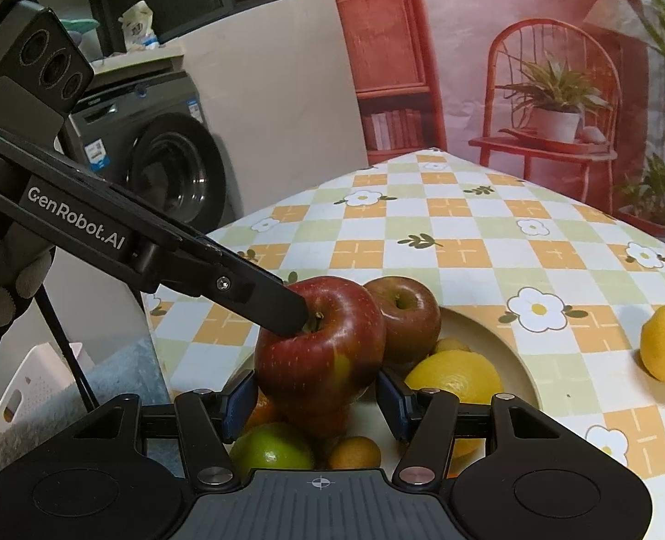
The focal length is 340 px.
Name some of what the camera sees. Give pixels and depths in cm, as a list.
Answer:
- lemon (454, 378): 15.3 cm
- white basket (34, 392): 52.4 cm
- bowl (511, 355): 18.7 cm
- washing machine (158, 157): 102.9 cm

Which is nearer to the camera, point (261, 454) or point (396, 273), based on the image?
point (261, 454)

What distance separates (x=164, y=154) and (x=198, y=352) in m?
1.025

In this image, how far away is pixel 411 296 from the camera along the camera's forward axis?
0.203 metres

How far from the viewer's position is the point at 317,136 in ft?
3.772

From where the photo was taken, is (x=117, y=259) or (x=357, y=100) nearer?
(x=117, y=259)

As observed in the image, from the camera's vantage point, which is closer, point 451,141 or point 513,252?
point 513,252

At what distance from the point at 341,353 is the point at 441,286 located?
0.198 m

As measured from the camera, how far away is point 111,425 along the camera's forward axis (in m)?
0.066

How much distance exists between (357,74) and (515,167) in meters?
0.468

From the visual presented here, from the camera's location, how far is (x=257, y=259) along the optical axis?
15.14 inches

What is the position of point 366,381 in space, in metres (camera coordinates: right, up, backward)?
(0.014, -0.044, -0.130)

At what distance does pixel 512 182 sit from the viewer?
0.467 meters

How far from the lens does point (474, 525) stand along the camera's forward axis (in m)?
0.038

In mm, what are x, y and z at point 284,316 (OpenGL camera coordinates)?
(-18, -17, -124)

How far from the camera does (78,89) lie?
0.128 m

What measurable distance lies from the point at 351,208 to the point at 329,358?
1.161 feet

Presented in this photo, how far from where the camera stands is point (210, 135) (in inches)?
44.38
